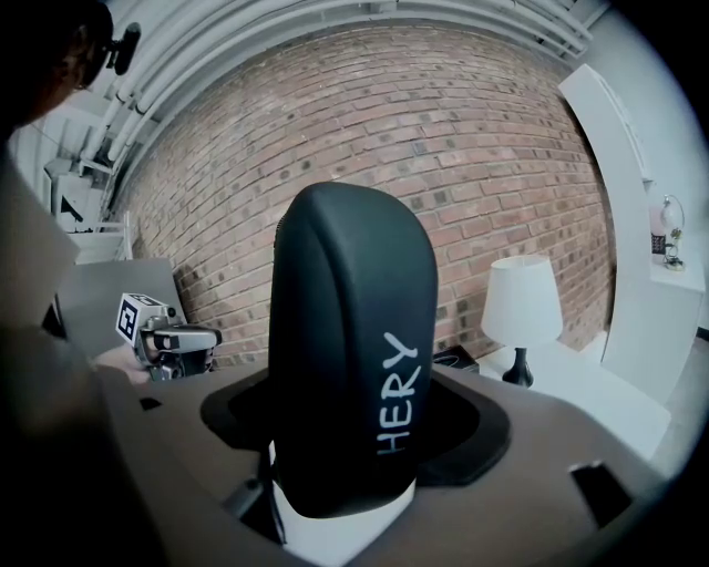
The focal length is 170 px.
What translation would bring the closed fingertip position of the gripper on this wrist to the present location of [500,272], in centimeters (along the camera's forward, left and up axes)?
(21.1, -34.5, 7.1)

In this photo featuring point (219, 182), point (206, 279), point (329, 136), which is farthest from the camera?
point (206, 279)

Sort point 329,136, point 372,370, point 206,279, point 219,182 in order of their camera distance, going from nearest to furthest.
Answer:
point 372,370 → point 329,136 → point 219,182 → point 206,279

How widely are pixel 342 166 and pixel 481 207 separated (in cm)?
47.2

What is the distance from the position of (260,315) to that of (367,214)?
62.9 cm

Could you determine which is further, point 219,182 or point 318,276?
point 219,182

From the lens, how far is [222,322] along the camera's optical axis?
0.596 meters

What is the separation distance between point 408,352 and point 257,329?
0.668 m

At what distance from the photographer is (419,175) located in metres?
0.455

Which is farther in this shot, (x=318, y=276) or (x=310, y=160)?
(x=310, y=160)

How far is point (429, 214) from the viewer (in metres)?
0.471

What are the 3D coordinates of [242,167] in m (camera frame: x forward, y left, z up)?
(0.494, 0.434, 0.435)

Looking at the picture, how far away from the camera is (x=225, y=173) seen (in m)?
0.502

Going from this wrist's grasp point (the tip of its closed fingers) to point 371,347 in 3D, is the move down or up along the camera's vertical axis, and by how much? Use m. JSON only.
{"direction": "up", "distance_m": 0.026}

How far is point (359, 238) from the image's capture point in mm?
73

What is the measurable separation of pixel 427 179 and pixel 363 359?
1.869ft

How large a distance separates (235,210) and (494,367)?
1.092m

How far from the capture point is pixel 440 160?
43.8 centimetres

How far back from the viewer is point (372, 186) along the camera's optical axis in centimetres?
47.4

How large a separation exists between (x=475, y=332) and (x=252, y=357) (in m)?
0.883

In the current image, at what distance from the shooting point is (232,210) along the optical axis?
20.57 inches

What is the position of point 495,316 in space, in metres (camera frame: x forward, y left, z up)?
(0.326, -0.336, -0.085)

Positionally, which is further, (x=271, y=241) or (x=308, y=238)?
(x=271, y=241)

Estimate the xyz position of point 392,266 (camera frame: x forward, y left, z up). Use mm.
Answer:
(75, -17, 7)

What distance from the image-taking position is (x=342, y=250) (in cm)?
6.9

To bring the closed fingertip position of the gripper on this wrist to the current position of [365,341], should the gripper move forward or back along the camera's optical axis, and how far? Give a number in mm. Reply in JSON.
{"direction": "back", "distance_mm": 42}

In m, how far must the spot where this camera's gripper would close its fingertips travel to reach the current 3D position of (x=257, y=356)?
0.684
